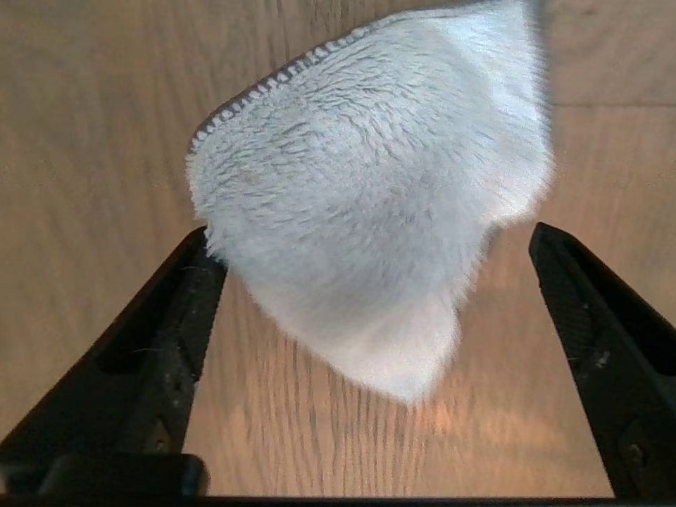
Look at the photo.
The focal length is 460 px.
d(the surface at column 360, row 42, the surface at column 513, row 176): 7.3 cm.
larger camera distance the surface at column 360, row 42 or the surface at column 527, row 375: The surface at column 527, row 375.
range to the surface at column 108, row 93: 18.0 cm.
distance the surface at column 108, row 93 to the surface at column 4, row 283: 11.4 cm.
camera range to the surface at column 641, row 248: 19.6 cm.
